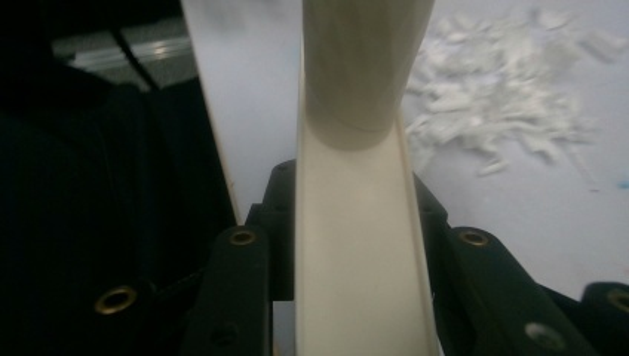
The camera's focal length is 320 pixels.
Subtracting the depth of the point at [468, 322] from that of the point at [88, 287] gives 0.110 m.
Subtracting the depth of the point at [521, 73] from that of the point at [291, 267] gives -0.171 m.
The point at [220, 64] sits 0.236 m from the camera.
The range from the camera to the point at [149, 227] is 0.211 m.
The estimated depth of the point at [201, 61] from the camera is 0.237 m.
